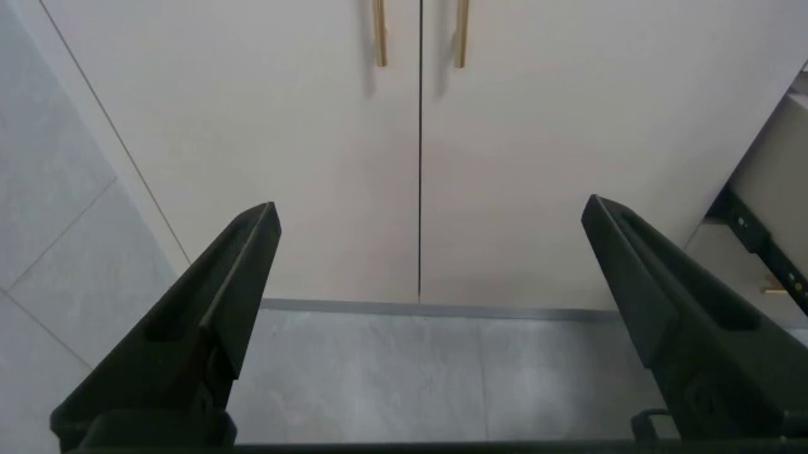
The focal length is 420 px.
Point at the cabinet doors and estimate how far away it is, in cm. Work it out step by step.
Location: (543, 150)
Edges: (423, 155), (742, 155)
Size in pixels = 742 - 423 = 319 px
Actual size ≈ 41.6 cm
Distance = focal length * actual size / size in pixels = 420 * 41.6 / 319 = 54.8 cm
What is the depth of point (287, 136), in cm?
55.3
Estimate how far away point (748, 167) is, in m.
0.545
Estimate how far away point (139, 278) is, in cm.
67.1
